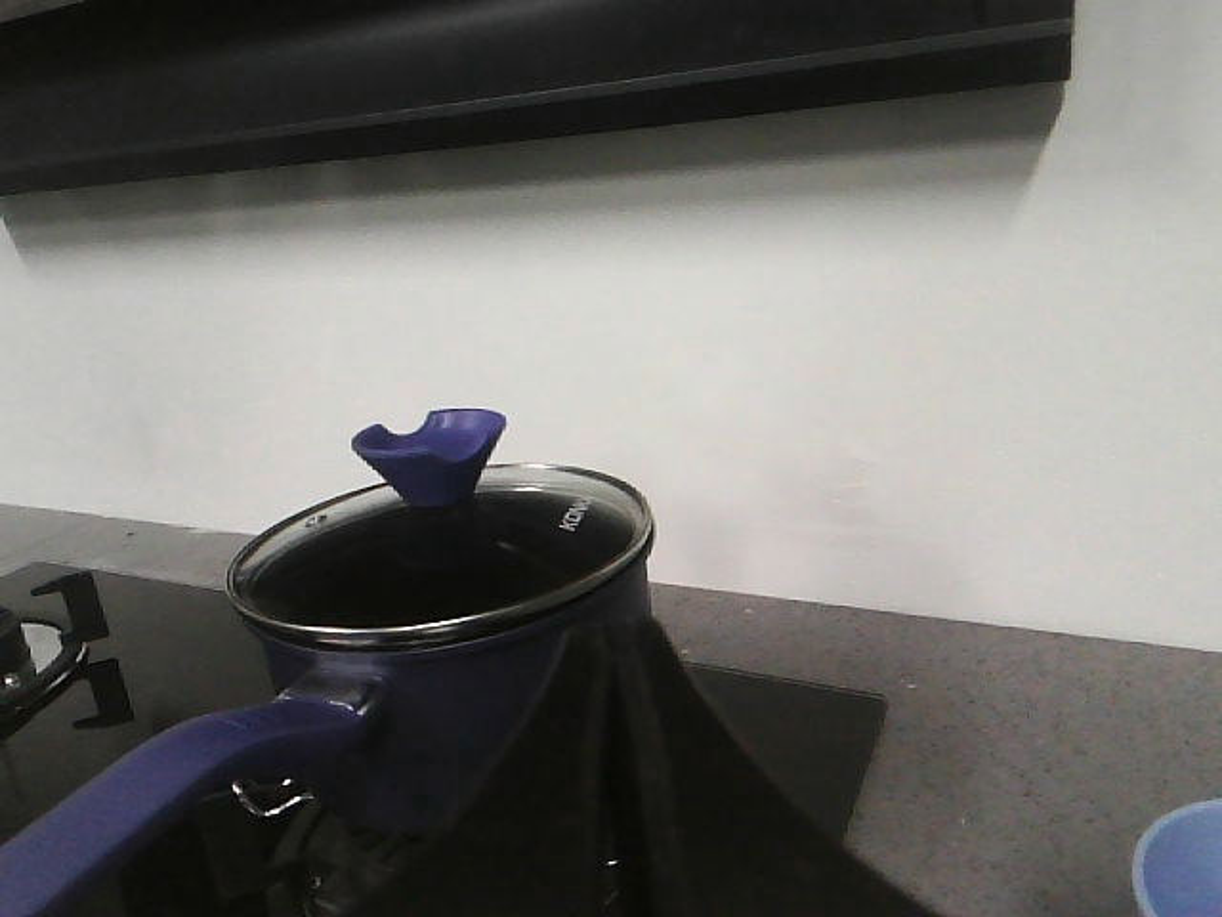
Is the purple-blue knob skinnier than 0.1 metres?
yes

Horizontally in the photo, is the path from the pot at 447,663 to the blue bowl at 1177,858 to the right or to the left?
right

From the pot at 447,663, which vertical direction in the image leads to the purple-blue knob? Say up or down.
up

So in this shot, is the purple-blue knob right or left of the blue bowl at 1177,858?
left

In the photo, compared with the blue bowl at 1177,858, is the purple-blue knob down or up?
up

